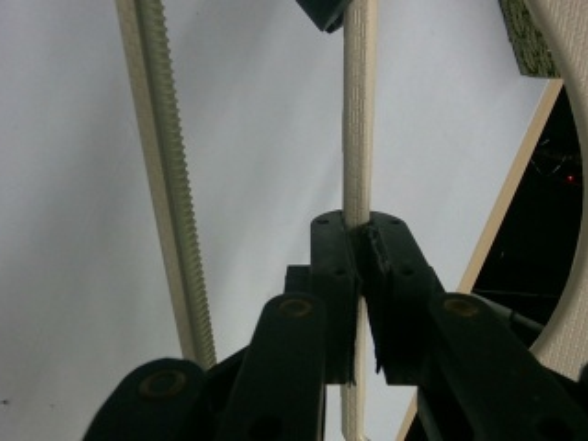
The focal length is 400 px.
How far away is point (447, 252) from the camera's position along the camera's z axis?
1.243 feet

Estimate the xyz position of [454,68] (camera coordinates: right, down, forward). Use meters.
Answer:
(0.123, -0.116, 0.296)

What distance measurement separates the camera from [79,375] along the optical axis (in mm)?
178

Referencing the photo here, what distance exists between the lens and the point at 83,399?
18.2cm

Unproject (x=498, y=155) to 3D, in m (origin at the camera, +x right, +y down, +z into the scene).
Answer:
(0.209, -0.066, 0.392)

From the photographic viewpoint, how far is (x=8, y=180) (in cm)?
14.2

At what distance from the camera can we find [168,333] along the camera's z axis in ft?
0.658

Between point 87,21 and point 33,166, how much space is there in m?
0.054

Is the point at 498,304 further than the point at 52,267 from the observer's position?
Yes

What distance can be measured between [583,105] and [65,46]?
0.157 m

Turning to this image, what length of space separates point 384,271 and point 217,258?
13.9cm

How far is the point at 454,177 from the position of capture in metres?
0.344

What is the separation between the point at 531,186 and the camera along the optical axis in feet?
5.584

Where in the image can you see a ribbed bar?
[160,184]

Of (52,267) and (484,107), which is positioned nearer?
(52,267)

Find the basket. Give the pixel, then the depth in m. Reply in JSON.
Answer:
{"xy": [528, 37], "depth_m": 0.326}

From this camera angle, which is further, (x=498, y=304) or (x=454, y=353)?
(x=498, y=304)

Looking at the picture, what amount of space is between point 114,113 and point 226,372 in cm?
12.6

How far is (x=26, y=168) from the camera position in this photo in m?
0.145
